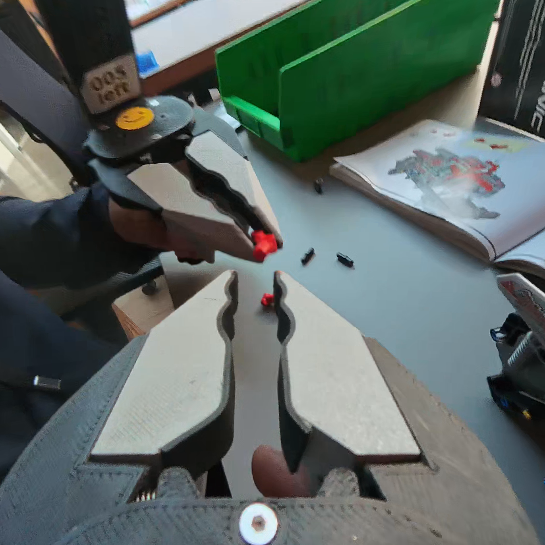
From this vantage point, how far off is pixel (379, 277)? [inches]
9.9
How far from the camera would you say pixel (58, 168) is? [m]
3.274
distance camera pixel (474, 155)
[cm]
30.8
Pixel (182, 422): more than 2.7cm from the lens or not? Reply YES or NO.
YES
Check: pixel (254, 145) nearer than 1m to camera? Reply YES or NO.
YES
